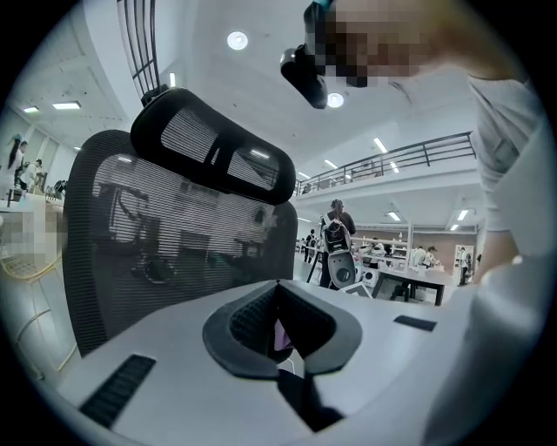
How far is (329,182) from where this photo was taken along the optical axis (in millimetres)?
4855

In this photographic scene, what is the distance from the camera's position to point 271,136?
583.7 centimetres

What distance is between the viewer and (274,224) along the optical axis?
1.122 feet

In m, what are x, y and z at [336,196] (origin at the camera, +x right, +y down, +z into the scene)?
(1.929, -0.690, 3.950)

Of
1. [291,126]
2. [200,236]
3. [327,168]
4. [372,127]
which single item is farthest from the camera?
[327,168]

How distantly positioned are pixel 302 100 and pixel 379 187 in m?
3.939

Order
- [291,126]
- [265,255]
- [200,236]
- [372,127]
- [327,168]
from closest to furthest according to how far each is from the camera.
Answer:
[200,236]
[265,255]
[372,127]
[291,126]
[327,168]

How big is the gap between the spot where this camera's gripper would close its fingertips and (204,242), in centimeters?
18.6

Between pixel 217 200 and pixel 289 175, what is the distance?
0.180m

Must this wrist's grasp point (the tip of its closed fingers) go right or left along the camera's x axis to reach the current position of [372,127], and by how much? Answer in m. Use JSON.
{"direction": "right", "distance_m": 3.407}

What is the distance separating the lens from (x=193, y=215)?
0.704 ft

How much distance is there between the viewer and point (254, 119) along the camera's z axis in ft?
16.549

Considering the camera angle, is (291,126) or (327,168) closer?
(291,126)

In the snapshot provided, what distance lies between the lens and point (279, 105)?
414.4 centimetres

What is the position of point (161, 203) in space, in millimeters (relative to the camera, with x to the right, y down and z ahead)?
(-188, -24, 173)

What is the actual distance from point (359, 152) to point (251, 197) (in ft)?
22.238

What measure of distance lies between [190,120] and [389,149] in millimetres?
7000

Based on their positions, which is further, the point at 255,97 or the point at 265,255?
the point at 255,97

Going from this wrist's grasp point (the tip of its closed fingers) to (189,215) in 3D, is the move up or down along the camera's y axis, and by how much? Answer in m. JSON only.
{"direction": "up", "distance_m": 0.057}

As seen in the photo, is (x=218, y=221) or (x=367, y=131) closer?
(x=218, y=221)

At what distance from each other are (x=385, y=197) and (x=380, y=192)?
11.74 inches

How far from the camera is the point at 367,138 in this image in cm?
418.5

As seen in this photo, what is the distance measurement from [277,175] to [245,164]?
0.259 ft

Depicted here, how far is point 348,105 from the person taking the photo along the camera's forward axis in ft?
10.402

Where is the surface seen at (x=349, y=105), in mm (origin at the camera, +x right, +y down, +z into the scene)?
(2392, -3666, 3152)

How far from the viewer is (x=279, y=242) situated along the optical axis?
0.346m

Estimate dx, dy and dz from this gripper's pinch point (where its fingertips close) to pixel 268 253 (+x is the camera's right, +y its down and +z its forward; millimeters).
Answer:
(-27, 35, 211)
